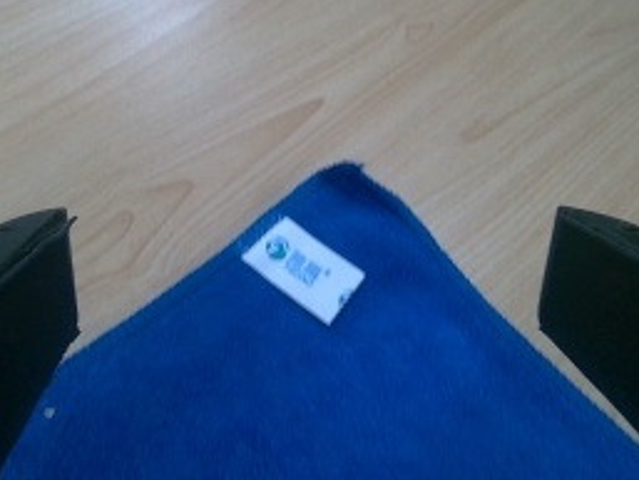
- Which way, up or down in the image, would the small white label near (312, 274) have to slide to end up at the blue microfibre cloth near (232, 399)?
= down
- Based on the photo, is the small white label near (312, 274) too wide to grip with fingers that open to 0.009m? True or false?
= true
